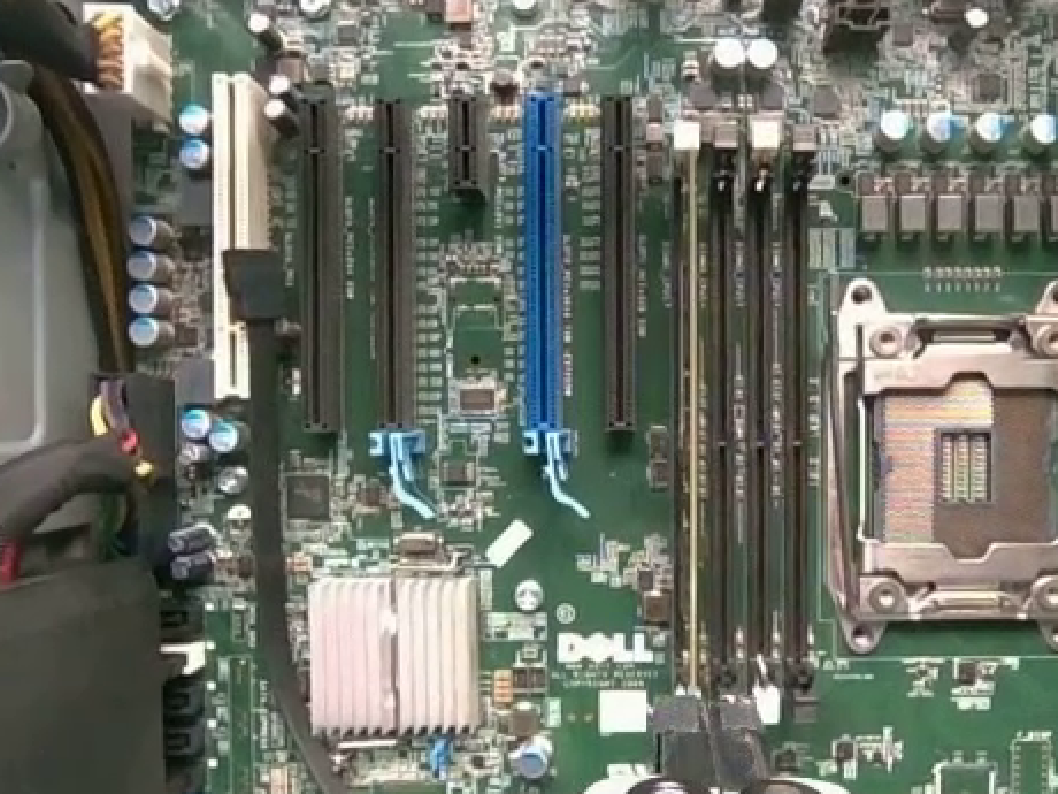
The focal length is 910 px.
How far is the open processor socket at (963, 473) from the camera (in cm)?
24.8
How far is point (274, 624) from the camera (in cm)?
24.8
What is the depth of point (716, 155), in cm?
23.5
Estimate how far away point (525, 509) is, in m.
0.252
